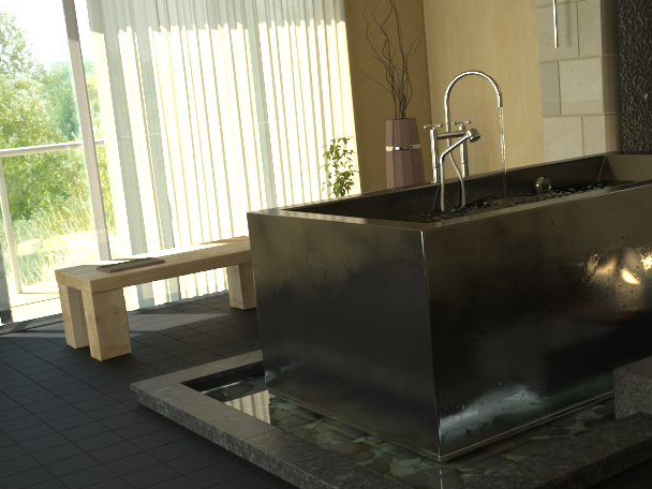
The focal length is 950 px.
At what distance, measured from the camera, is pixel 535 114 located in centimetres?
600

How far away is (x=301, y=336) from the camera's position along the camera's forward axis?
346 cm

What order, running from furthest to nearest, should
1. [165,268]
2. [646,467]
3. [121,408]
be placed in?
[165,268]
[121,408]
[646,467]

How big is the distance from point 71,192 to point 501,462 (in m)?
3.55

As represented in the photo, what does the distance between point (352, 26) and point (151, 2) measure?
1.44 m

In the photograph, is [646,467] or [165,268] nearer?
[646,467]

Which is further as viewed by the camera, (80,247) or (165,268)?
(80,247)

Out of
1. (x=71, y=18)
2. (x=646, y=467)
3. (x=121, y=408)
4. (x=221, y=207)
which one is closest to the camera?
(x=646, y=467)

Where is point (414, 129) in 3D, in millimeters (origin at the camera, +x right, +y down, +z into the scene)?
(538, -698, 5781)

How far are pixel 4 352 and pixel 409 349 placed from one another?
285 centimetres

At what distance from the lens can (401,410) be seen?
9.90 feet

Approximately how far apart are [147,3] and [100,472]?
323 centimetres

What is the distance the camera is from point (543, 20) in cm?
539

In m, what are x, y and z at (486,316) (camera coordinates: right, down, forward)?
(0.50, 0.23, 2.94)

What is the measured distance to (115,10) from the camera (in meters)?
5.47

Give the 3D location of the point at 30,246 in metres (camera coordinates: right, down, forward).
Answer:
(-1.69, 0.01, 5.52)

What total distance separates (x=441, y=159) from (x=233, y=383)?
130cm

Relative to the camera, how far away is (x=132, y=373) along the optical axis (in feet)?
14.3

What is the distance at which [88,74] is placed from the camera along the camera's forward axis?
5660mm

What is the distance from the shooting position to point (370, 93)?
6541 millimetres

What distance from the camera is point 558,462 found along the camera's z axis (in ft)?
8.73

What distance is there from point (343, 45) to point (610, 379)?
143 inches

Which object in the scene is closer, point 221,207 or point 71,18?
point 71,18
